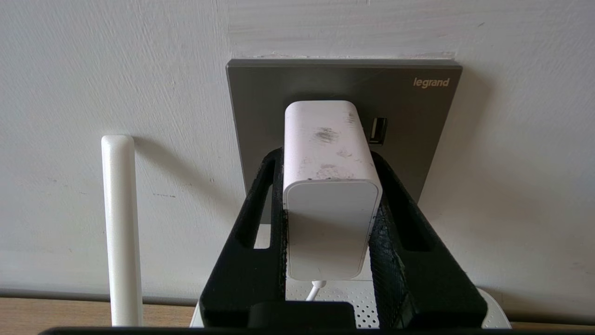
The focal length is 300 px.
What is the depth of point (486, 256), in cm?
18.7
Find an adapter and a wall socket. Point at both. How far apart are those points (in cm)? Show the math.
Adapter: pixel (327, 185), depth ≈ 8.9 cm
Wall socket: pixel (409, 120), depth ≈ 12.4 cm
Difference in the image plane ≈ 4.5 cm
Depth difference = 12.4 - 8.9 = 3.5 cm
Distance = √(difference in the image plane² + depth difference²) = √(4.5² + 3.5²) = 5.7 cm
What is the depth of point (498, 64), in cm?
11.4
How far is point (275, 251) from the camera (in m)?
0.080
